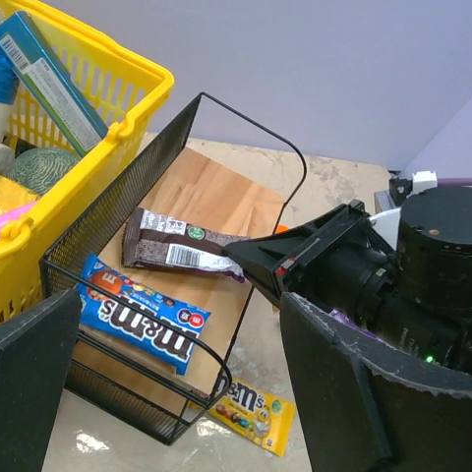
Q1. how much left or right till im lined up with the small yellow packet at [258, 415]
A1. From here, 82 mm to the right.

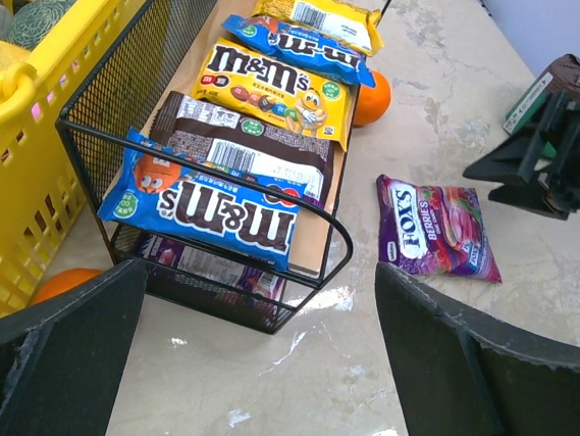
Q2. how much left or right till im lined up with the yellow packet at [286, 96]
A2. From here, 14 mm to the right.

